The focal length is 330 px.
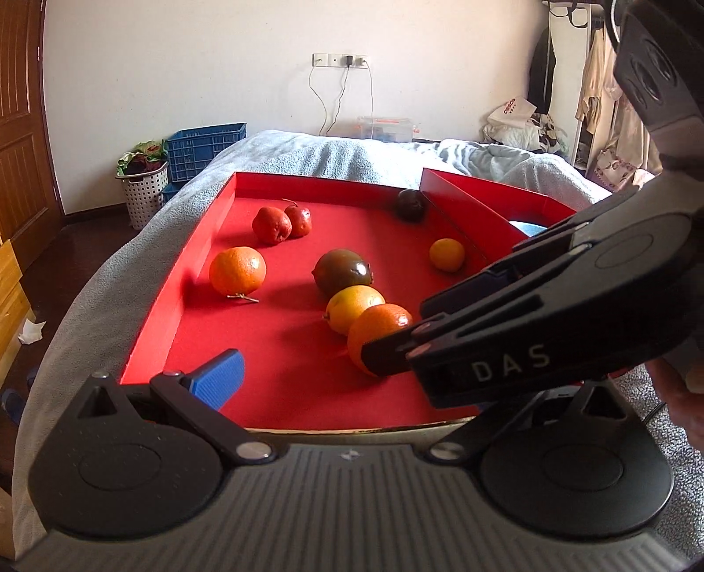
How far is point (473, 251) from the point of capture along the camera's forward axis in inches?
11.41

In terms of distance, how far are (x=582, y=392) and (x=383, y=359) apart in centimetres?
8.7

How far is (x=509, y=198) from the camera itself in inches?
17.69

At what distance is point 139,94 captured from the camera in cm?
150.3

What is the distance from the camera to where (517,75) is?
189.3cm

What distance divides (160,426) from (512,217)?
51.5 centimetres

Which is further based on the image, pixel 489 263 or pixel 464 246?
pixel 464 246

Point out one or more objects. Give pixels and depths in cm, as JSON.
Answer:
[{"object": "blue crate", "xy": [206, 147], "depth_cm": 157.3}, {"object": "white basket", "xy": [143, 193], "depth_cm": 150.1}, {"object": "red tray", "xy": [203, 246], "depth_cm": 25.0}, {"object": "grey blanket", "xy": [334, 154], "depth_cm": 47.7}]

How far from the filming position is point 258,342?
19.0 cm

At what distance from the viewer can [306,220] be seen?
31.1 centimetres

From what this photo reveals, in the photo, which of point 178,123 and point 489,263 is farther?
point 178,123

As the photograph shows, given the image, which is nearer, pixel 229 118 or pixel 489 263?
pixel 489 263

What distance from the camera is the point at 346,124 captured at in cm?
193.4

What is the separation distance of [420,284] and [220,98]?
1967 mm

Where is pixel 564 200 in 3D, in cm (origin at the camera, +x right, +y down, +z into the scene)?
(36.3, -13.1, 46.5)

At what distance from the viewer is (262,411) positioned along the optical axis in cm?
15.1

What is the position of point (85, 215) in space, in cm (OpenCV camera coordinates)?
(-192.0, -44.5, 176.8)

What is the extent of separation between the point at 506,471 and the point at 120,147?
2.394 metres
